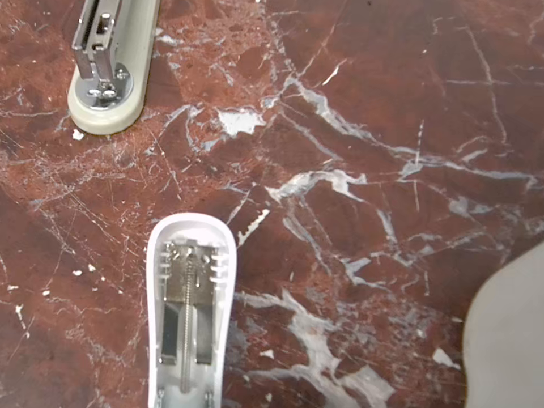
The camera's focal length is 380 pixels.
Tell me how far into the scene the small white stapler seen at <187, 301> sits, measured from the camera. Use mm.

Approximately 115 millimeters.

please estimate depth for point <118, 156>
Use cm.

Approximately 16.8 centimeters.

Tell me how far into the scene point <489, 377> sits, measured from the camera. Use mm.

Approximately 132 millimeters.

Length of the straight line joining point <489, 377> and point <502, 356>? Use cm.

Approximately 0.8 centimeters.

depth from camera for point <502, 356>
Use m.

Approximately 0.128 meters.

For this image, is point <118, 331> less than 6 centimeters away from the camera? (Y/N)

N.

